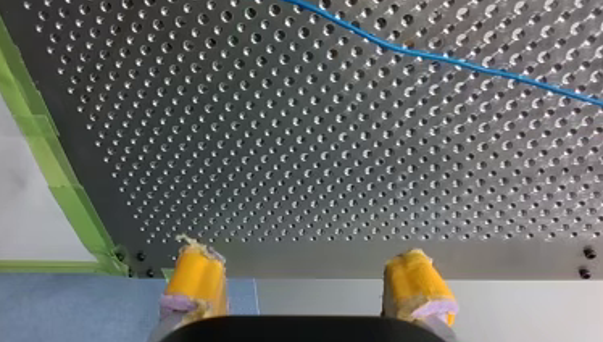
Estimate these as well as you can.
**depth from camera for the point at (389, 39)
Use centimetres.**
38.6 centimetres

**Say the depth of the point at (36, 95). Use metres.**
0.474 metres

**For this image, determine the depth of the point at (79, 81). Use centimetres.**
45.8 centimetres

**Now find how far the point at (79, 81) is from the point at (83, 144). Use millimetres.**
74 millimetres

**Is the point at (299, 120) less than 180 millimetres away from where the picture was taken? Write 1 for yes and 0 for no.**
0

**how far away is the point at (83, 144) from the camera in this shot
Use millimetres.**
502 millimetres

